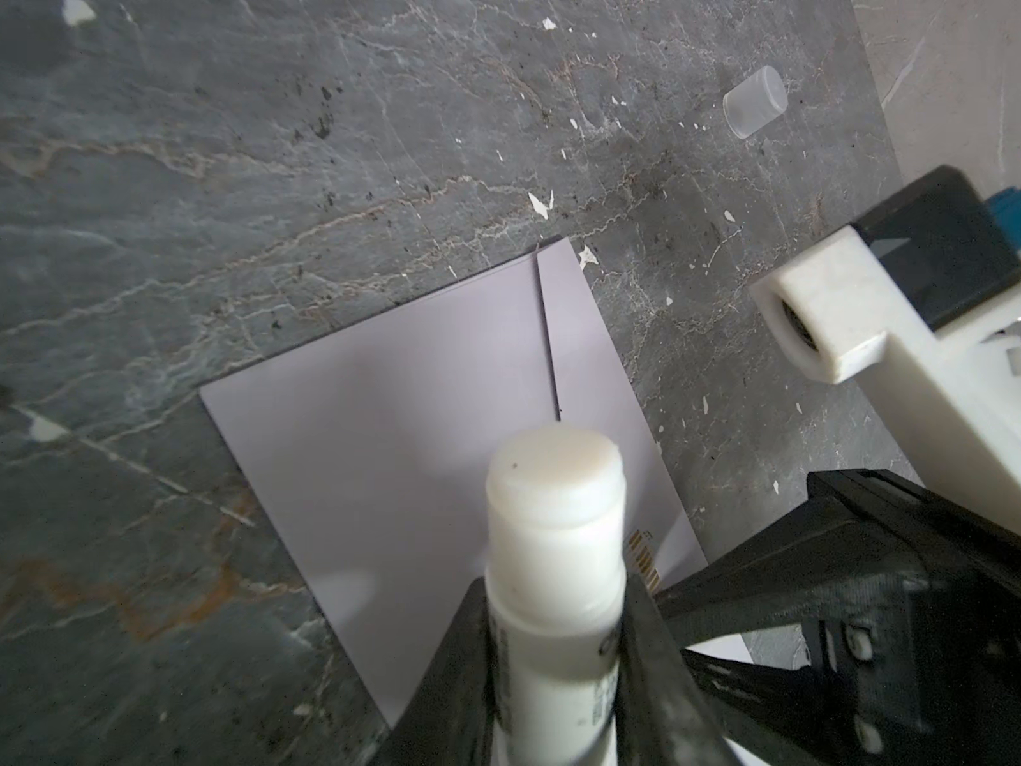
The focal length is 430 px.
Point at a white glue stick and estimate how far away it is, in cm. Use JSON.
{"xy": [556, 482], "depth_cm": 6.3}
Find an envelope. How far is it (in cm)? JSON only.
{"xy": [364, 426], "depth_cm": 10.4}
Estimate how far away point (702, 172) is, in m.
0.218
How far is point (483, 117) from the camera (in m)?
0.142
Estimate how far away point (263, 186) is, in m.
0.100
